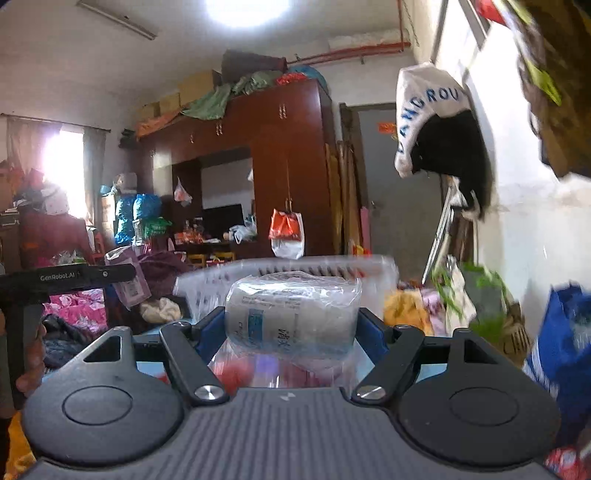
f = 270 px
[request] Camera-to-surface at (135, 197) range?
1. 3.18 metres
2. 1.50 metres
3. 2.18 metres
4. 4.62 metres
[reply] 1.
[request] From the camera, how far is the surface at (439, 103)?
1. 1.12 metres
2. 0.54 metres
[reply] 1.
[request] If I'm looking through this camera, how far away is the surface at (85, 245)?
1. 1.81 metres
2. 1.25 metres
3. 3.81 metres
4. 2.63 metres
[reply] 4.
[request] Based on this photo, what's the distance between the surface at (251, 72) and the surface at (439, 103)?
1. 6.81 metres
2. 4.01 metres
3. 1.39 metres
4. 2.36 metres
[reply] 4.
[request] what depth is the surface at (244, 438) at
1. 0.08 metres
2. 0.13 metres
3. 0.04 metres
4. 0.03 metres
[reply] 3.
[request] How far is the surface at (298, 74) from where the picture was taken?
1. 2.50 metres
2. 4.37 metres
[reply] 1.
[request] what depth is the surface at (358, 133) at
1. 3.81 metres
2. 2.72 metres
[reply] 2.
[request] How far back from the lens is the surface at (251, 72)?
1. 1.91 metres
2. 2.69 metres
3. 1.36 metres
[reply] 2.
